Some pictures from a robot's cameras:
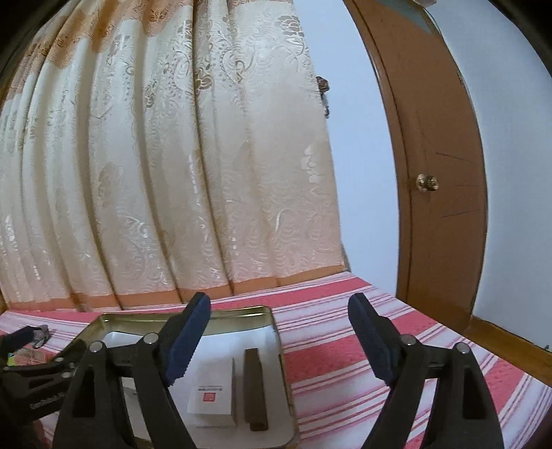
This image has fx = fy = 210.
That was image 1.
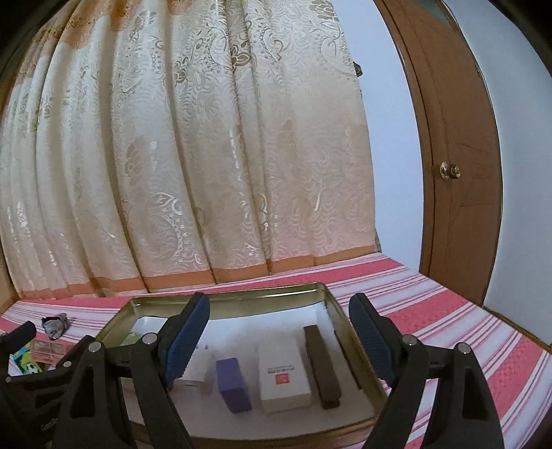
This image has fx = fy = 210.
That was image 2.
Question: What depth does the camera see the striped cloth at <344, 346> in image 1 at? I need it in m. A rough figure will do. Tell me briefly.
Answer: Estimated at 0.24 metres.

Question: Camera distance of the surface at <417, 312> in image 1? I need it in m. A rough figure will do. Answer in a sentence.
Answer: The camera is 0.27 metres from the surface at <417, 312> in image 1.

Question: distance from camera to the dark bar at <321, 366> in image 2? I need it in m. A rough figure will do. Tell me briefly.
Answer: 0.16 metres, roughly.

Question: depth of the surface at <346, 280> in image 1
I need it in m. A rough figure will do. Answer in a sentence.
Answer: It's roughly 0.44 metres from the lens.

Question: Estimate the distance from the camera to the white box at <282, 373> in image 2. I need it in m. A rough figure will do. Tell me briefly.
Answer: Approximately 0.16 metres.

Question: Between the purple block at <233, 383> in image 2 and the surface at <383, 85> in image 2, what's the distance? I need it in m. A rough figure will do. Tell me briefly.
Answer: About 0.72 metres.

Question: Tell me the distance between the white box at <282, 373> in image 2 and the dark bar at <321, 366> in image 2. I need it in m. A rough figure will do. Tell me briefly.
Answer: Close to 0.03 metres.

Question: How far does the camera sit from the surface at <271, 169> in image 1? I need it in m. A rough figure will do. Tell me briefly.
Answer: Estimated at 0.38 metres.

